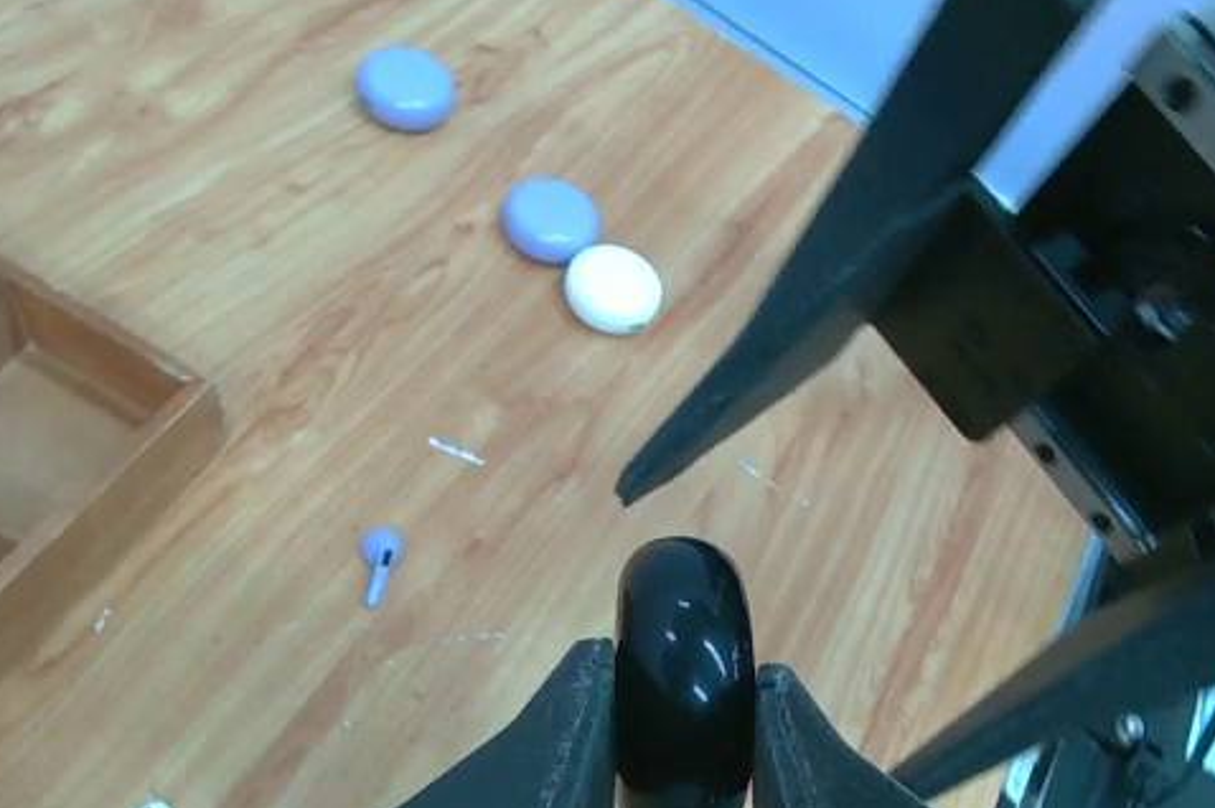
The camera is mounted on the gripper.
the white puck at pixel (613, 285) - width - 4.9 cm
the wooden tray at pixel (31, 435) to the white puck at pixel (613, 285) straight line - 26.1 cm
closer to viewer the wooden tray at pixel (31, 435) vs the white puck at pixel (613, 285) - the wooden tray
